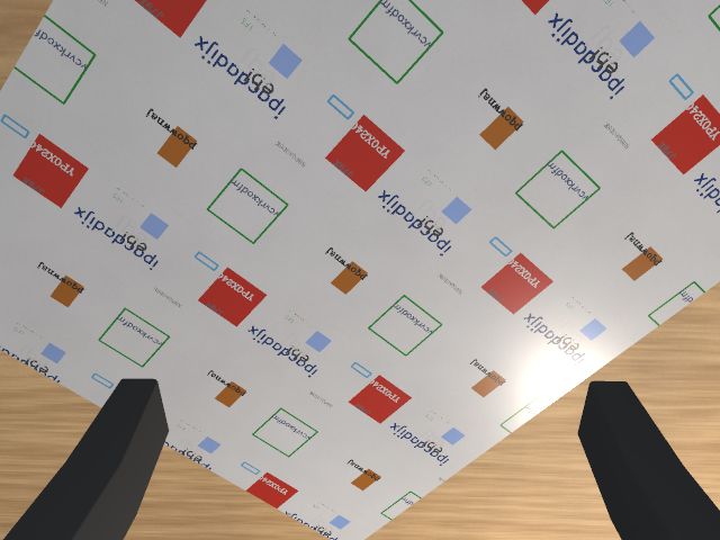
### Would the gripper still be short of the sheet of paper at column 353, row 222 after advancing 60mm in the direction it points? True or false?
true

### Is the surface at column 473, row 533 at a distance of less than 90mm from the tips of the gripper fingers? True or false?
false

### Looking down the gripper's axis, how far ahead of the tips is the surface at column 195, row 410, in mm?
92mm

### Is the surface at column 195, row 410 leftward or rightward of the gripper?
left

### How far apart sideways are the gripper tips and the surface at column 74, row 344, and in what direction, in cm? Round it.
11cm to the left

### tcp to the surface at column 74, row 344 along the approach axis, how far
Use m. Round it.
0.09m

